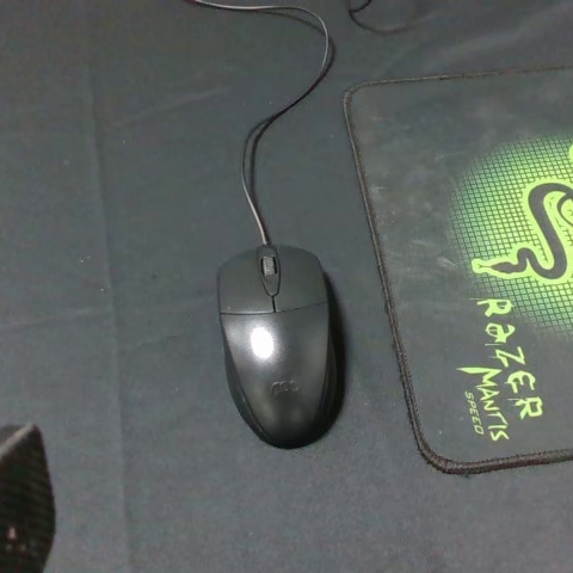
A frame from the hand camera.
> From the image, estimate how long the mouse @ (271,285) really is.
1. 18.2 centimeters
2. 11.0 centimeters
2
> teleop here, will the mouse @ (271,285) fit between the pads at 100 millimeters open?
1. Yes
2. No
1
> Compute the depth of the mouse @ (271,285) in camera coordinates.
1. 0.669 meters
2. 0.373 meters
2
